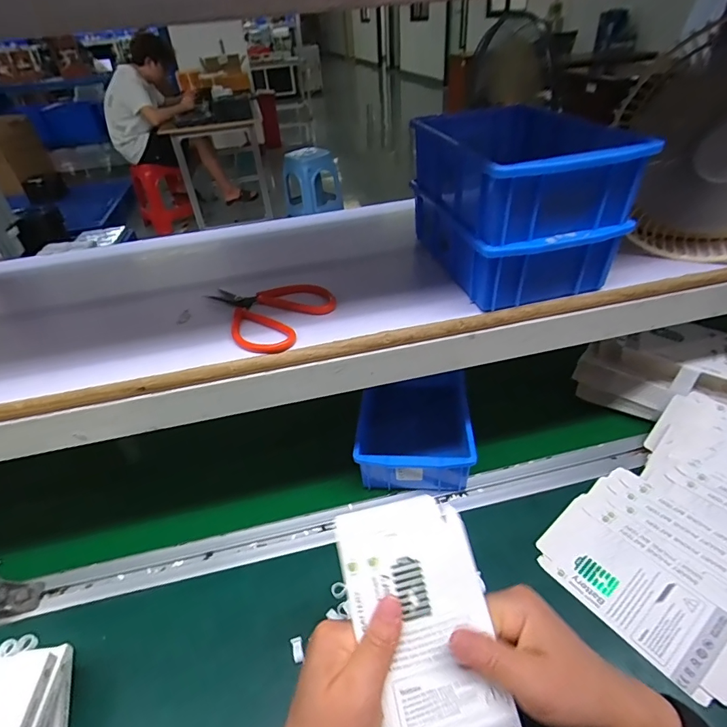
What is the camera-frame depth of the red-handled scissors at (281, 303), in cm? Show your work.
Opposite edges: (208, 298), (328, 290)
True size across the line of sight ≈ 11.2 cm
Apparent size = √((328 − 208)² + (298 − 290)²) = 120 px
Focal length ≈ 440 px
Depth = focal length × true size / apparent size = 440 × 11.2 / 120 = 41.1 cm
